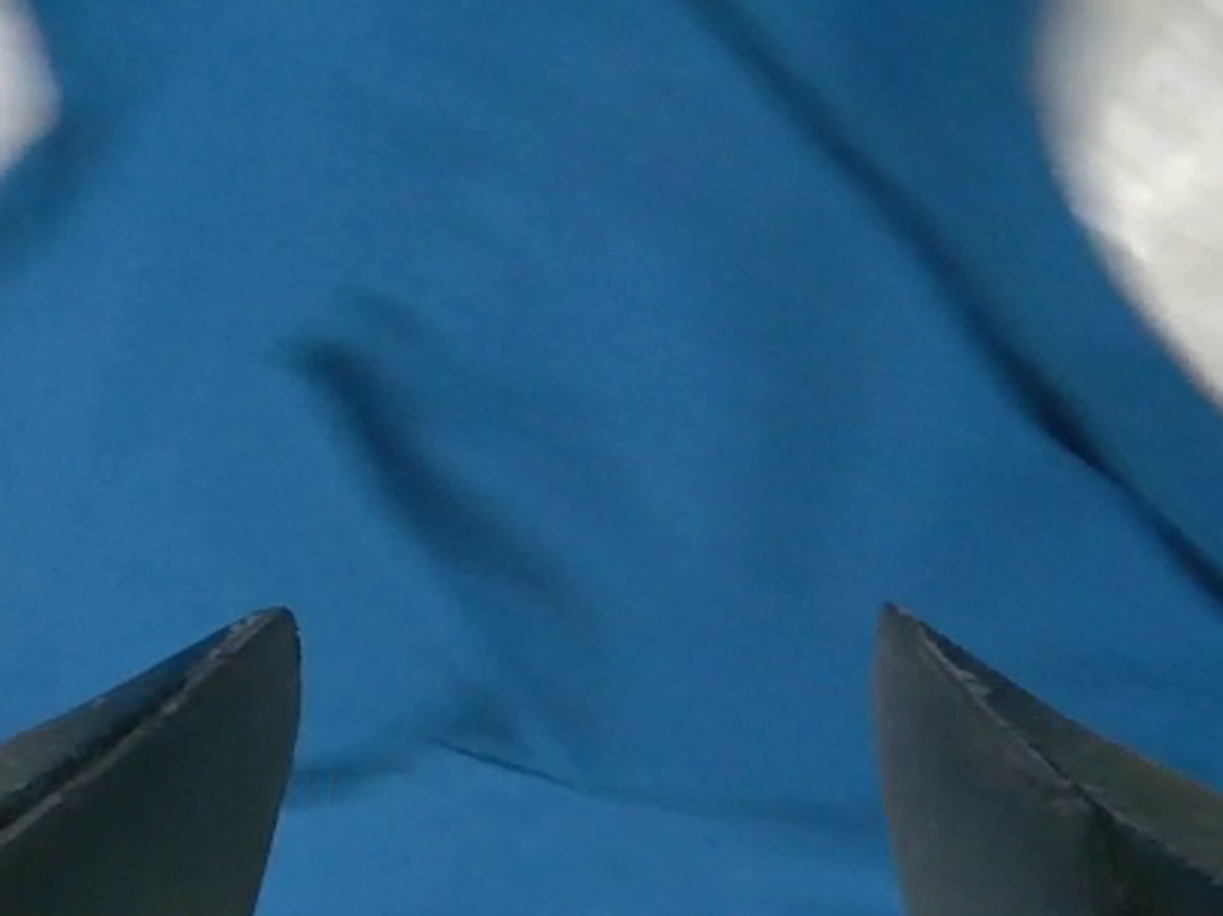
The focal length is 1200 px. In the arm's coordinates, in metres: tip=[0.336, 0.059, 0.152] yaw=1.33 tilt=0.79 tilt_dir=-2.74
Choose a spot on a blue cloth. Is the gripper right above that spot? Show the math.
Blue cloth: at (541, 265)
Going straight down, the gripper lands at: (915, 444)
Gap right in the image ≈ -0.095 m
Gap up in the image ≈ 0.033 m
Image right, in the arm's axes = (cos(yaw), sin(yaw)) = (cos(1.33), sin(1.33)) = (0.238, 0.971)
Image up, in the arm's axes = (-sin(yaw), cos(yaw)) = (-0.971, 0.238)
Move = gap right × image right + gap up × image up = -0.095 × (0.238, 0.971) + 0.033 × (-0.971, 0.238) = (-0.055, -0.084) m
New position = tip + move = (0.336, 0.059) + (-0.055, -0.084) = (0.281, -0.025) m
Distance to move = √((-0.055)² + (-0.084)²) = 0.100 m
Lined up (within 0.02 m)? 0.100 ≥ 0.02, so no
